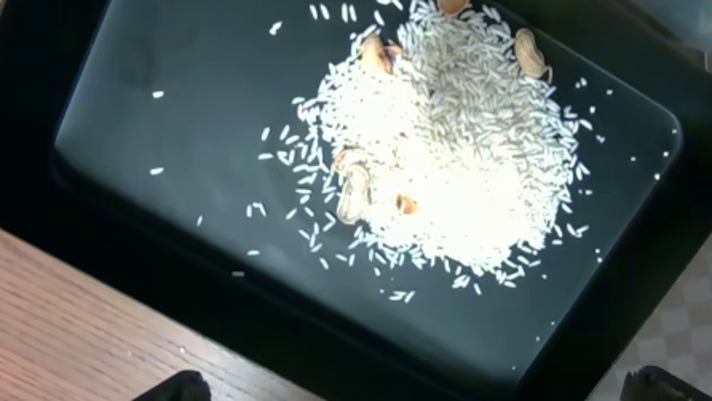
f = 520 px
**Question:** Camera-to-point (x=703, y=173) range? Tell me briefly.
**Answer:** 0.200 meters, roughly.

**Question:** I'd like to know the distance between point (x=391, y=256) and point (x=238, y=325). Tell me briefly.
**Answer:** Somewhere around 0.074 meters.

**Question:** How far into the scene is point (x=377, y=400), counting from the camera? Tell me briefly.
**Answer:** Looks like 0.230 meters.

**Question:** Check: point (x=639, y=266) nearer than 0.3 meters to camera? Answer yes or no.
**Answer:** Yes

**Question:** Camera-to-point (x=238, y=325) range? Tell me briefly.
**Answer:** That's 0.233 meters.

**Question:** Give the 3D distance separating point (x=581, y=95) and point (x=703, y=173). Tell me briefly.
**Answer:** My estimate is 0.060 meters.

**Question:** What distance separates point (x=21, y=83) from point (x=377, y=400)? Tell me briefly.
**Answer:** Just about 0.199 meters.

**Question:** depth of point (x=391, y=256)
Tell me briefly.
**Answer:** I'd say 0.241 meters.

